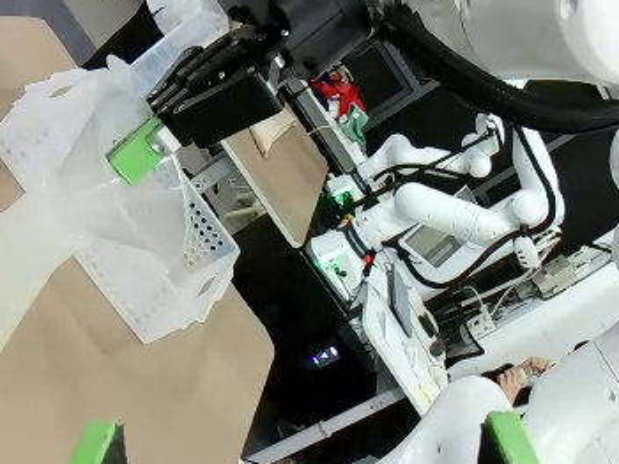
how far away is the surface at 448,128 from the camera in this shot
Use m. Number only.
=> 4.554
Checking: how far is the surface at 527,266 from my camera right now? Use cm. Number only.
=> 272.1
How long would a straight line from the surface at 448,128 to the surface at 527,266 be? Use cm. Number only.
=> 204.4
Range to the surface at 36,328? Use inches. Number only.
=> 19.9
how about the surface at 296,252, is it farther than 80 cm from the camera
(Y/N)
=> Y.
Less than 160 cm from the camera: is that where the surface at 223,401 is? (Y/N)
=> Y.
